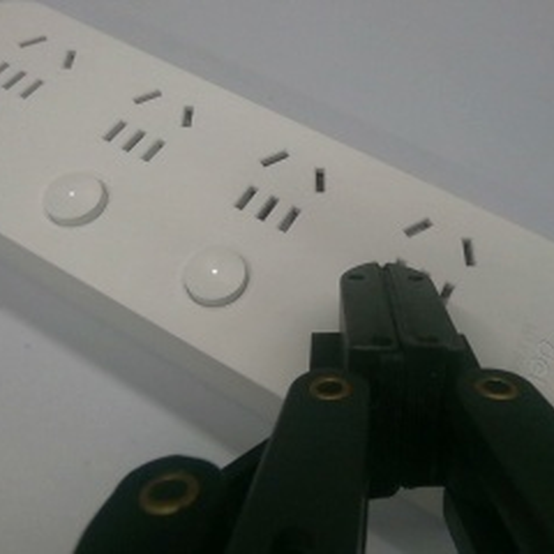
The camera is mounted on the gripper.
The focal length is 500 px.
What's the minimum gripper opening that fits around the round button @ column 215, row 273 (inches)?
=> Approx. 0.6 in
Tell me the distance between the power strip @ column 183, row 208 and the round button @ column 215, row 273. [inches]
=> Approx. 0.8 in
